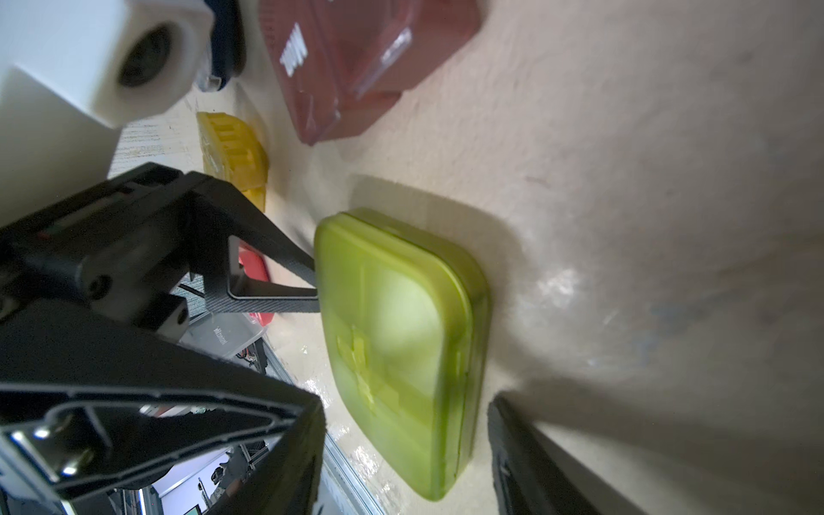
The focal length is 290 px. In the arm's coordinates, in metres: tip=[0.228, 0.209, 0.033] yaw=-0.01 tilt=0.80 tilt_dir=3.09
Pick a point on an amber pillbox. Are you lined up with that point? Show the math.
Amber pillbox: at (232, 148)
Going straight down, the gripper lands at: (409, 419)
Error right in the picture ≈ -0.146 m
Error up in the picture ≈ 0.068 m
Picture right, in the arm's axes = (cos(yaw), sin(yaw)) = (cos(-0.01), sin(-0.01)) = (1.000, -0.010)
Picture up, in the arm's axes = (-sin(yaw), cos(yaw)) = (0.010, 1.000)
Move = error right × picture right + error up × picture up = -0.146 × (1.000, -0.010) + 0.068 × (0.010, 1.000) = (-0.145, 0.069) m
New position = tip + move = (0.228, 0.209) + (-0.145, 0.069) = (0.083, 0.278) m
Distance to move = √((-0.145)² + 0.069²) = 0.161 m
Lined up (within 0.02 m)? 0.161 ≥ 0.02, so no
